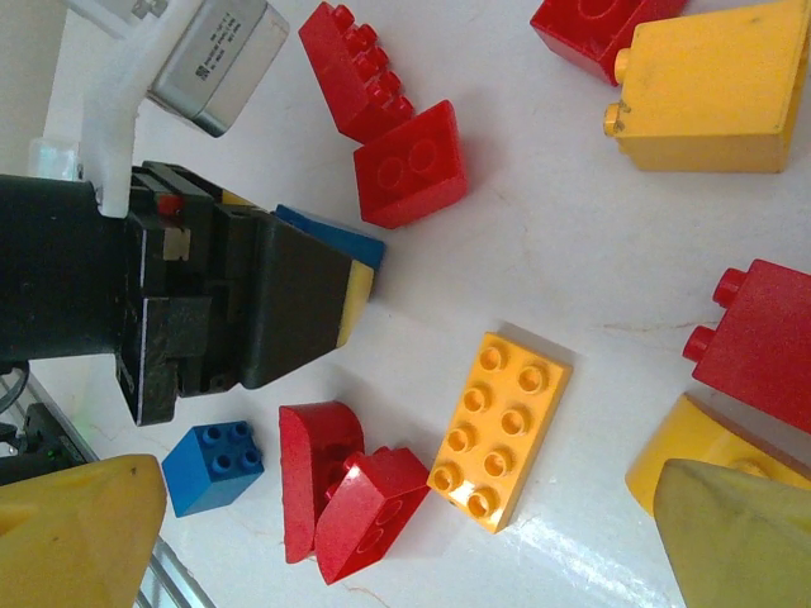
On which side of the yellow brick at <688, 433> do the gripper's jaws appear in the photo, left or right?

left

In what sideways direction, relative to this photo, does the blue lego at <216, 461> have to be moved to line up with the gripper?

right

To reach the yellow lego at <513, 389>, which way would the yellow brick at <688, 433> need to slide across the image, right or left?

left

